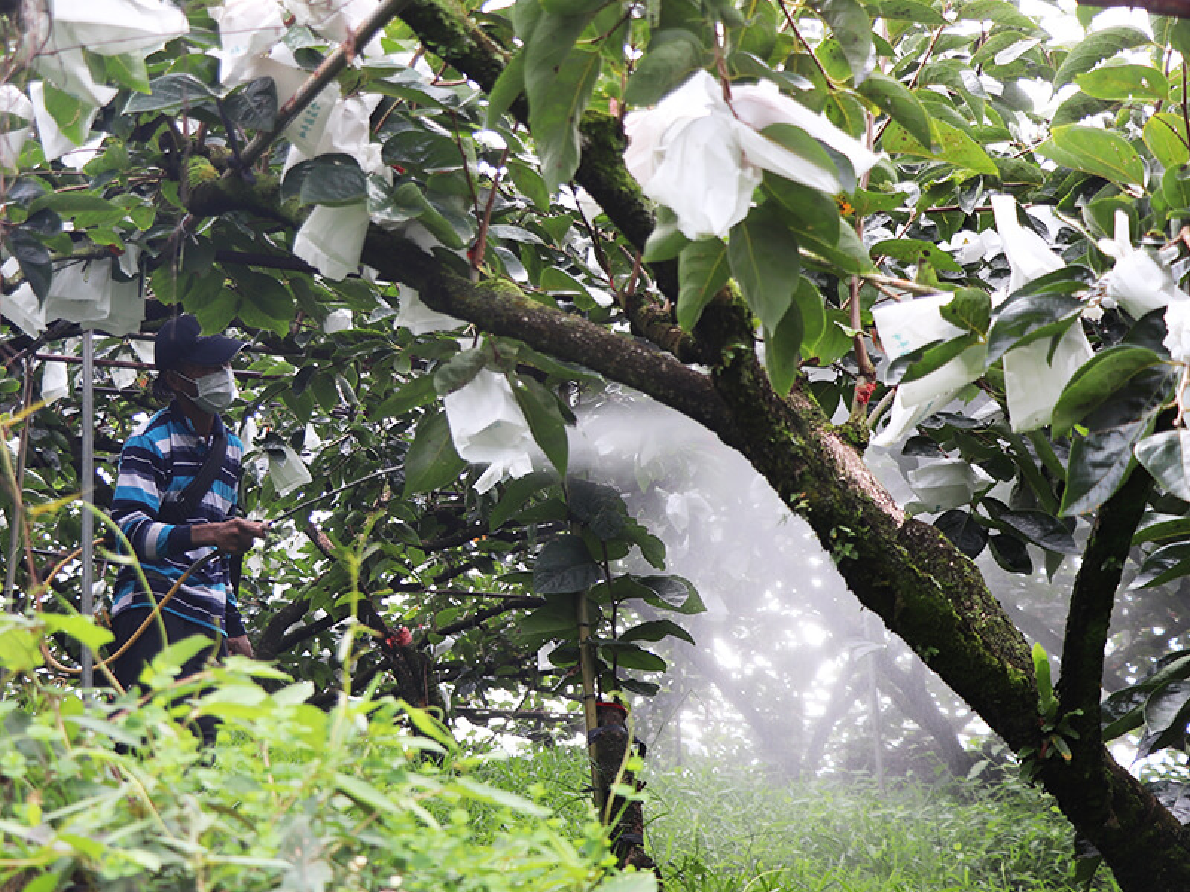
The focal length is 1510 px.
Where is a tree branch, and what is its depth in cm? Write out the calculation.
Location: (1097, 608)
Opposite edges: (1076, 766), (1138, 466)
Size in pixels = √((1138 - 1076)² + (766 - 466)²) = 306 px
Actual size ≈ 54.8 cm
Distance = focal length × actual size / size in pixels = 1510 × 54.8 / 306 = 270.4 cm
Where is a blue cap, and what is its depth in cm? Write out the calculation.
Location: (191, 345)
Opposite edges: (156, 342), (243, 348)
Size in pixels = √((243 - 156)² + (348 - 342)²) = 87 px
Actual size ≈ 23.9 cm
Distance = focal length × actual size / size in pixels = 1510 × 23.9 / 87 = 414.8 cm
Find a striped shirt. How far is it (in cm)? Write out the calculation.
Location: (164, 540)
Opposite edges: (164, 409), (185, 617)
Size in pixels = √((185 - 164)² + (617 - 409)²) = 209 px
Actual size ≈ 58.5 cm
Distance = focal length × actual size / size in pixels = 1510 × 58.5 / 209 = 422.7 cm
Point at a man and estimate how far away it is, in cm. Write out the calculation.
Location: (183, 512)
Opposite edges: (195, 318), (204, 741)
Size in pixels = √((204 - 195)² + (741 - 318)²) = 423 px
Actual size ≈ 118.0 cm
Distance = focal length × actual size / size in pixels = 1510 × 118.0 / 423 = 421.2 cm
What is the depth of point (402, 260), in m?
3.155
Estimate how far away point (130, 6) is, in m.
2.770
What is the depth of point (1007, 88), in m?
3.879
